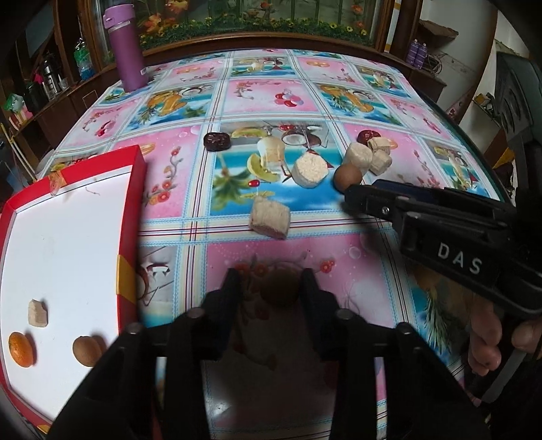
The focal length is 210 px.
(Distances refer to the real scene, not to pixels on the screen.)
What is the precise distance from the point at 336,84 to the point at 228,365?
1.397ft

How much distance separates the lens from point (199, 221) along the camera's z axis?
0.15 meters

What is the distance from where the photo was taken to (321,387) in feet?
0.30

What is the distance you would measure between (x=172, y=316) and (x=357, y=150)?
189 millimetres

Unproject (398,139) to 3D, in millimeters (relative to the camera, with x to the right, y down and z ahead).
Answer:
(173, -111, 222)

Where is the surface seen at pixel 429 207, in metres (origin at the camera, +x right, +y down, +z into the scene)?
(0.078, -0.008, 0.079)

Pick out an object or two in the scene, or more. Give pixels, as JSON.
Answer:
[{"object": "pale chunk", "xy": [37, 313]}, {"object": "orange fruit", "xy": [21, 348]}, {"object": "brown fruit", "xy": [86, 351]}]

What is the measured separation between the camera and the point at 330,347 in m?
0.06

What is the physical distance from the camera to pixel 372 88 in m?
0.32

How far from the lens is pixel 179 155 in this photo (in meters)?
0.19

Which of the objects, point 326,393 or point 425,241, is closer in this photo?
point 425,241

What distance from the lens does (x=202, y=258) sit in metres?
0.13

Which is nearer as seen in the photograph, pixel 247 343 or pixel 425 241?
pixel 425 241

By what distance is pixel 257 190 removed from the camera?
165mm

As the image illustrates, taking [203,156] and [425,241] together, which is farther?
[203,156]

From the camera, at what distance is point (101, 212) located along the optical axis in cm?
14.3

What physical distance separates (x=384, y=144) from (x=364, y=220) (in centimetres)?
9.5

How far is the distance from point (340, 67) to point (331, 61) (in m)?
0.04
